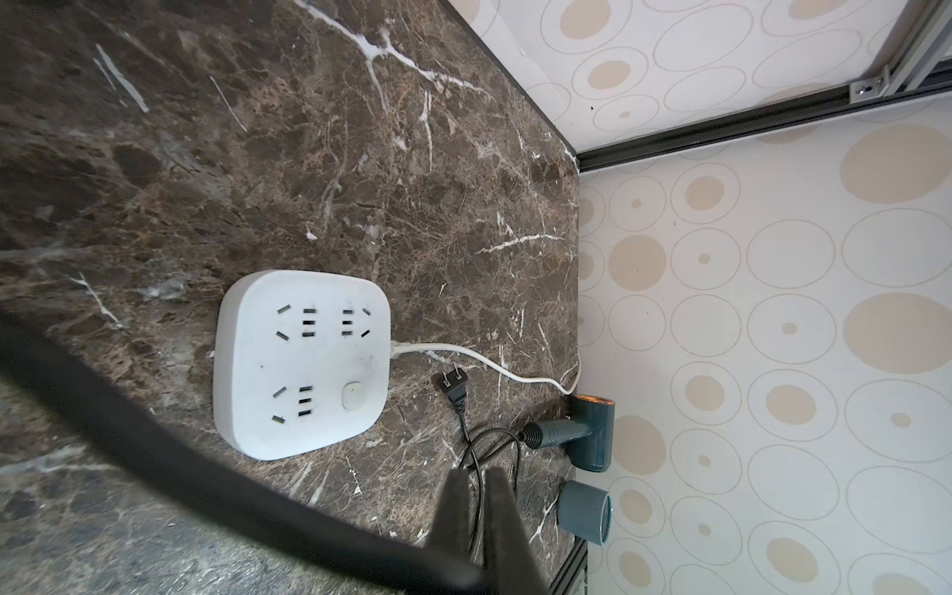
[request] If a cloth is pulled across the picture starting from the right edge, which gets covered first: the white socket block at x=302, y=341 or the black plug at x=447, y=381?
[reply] the black plug
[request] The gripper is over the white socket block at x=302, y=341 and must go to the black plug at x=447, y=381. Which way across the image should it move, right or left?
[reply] right
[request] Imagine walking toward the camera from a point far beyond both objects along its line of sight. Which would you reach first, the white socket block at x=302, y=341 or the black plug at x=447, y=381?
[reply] the black plug
